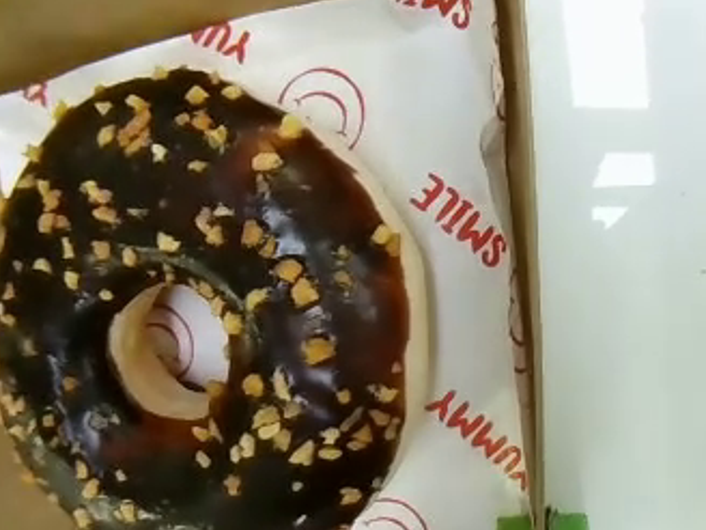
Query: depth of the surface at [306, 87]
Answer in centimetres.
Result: 14.7 centimetres
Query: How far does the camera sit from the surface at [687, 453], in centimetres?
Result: 14.2 centimetres
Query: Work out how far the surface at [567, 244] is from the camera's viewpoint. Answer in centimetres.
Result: 14.1 centimetres
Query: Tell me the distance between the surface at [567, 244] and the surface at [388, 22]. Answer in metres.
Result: 0.053 metres
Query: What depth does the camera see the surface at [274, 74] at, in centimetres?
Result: 14.9 centimetres
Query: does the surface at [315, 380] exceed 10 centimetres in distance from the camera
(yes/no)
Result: yes
